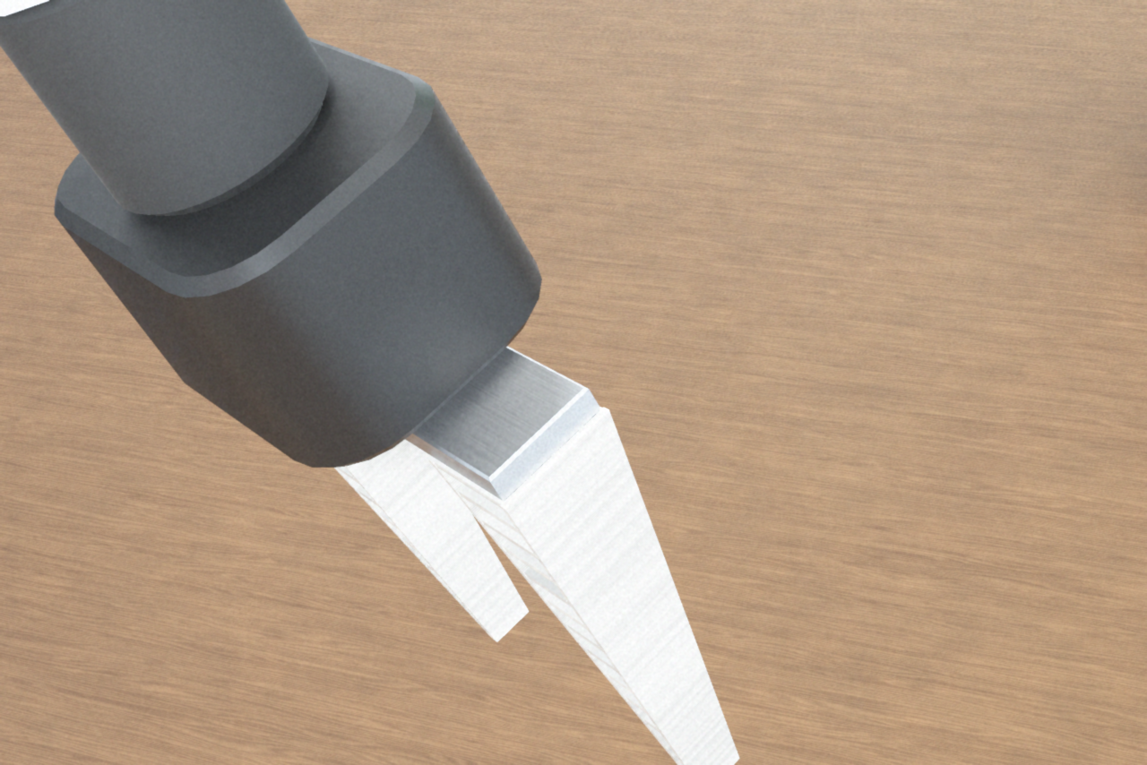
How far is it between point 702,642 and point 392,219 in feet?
5.855

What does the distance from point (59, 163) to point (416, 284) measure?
9.999ft

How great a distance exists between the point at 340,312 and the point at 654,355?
2.253 metres

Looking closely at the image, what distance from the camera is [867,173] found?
2967mm

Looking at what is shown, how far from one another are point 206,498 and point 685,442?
56.8 cm

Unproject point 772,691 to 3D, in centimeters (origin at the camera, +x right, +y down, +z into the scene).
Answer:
(19.7, 30.6, 201.9)

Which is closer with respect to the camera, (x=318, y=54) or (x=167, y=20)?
(x=167, y=20)

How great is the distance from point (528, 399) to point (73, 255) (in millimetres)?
2737

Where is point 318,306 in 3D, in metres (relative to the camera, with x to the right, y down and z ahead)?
(-0.042, -0.013, 0.338)

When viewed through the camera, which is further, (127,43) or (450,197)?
(450,197)

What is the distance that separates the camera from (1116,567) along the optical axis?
213.4 centimetres

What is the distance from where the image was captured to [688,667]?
40.3cm

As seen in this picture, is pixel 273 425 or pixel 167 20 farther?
pixel 273 425

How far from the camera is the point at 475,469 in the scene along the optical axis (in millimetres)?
346

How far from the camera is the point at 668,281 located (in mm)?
2748

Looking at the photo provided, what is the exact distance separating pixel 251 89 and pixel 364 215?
2.8 cm

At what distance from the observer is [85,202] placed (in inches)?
14.66

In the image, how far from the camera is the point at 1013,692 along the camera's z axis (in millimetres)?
1984

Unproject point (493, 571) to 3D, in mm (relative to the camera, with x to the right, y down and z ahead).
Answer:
(-19, 45, 482)

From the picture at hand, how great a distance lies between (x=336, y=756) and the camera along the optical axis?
1.999 metres

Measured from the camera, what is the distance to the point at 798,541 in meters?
2.225
